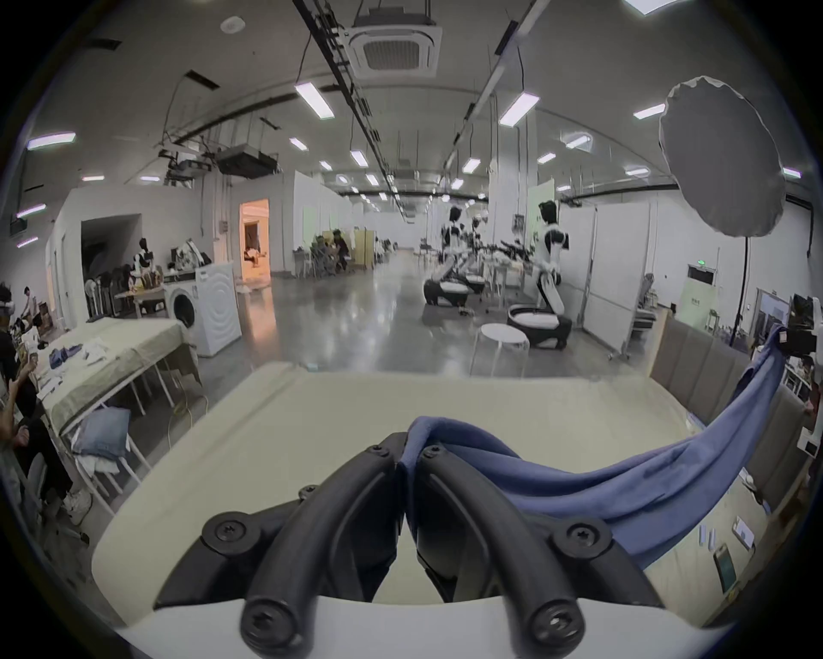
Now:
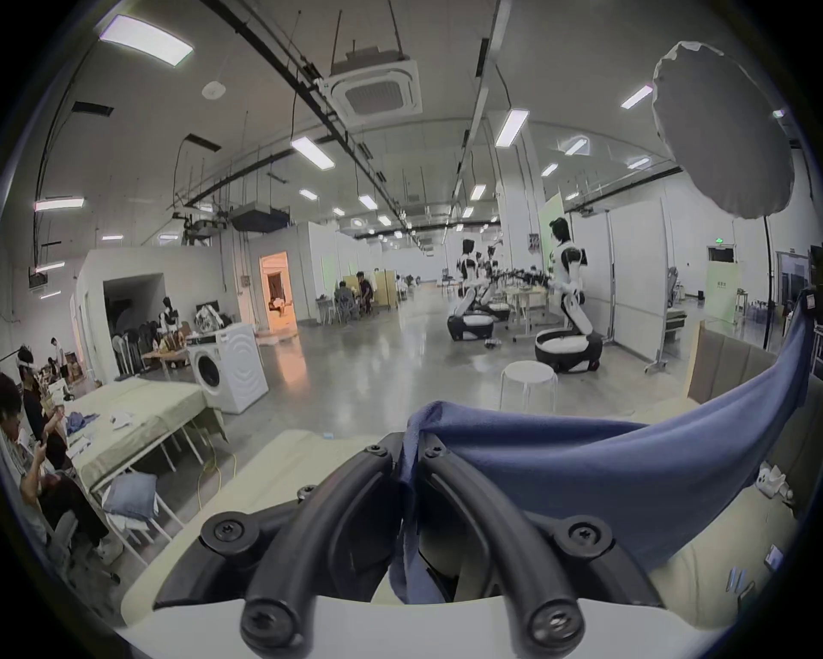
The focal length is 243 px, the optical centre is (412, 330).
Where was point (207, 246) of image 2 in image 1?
[188, 188]
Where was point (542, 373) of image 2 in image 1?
[516, 335]
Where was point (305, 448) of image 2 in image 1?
[289, 376]
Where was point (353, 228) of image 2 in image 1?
[338, 184]
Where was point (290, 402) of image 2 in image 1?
[261, 348]
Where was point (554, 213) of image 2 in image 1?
[544, 196]
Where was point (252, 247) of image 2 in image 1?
[234, 192]
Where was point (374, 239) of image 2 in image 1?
[357, 198]
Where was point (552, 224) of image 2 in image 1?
[541, 205]
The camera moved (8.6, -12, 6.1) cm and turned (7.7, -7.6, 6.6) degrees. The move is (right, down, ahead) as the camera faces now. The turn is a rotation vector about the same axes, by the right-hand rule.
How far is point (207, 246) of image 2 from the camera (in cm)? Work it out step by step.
In image 1: (188, 188)
Lens distortion: too large to triangulate
Depth by eye ≈ 524.6 cm
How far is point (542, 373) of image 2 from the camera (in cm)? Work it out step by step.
In image 1: (516, 335)
Lens distortion: too large to triangulate
Depth by eye ≈ 132.8 cm
